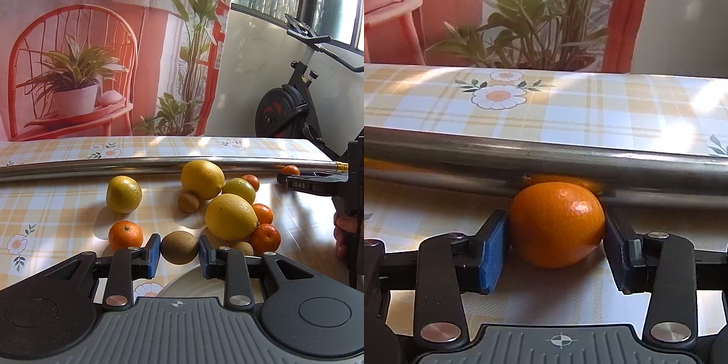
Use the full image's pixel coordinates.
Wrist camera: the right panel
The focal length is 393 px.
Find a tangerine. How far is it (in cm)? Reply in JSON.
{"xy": [556, 223], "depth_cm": 13.0}
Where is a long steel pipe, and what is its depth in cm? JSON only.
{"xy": [522, 163], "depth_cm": 17.8}
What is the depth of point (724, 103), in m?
0.286
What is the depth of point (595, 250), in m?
0.166
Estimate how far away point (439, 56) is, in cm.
68.9
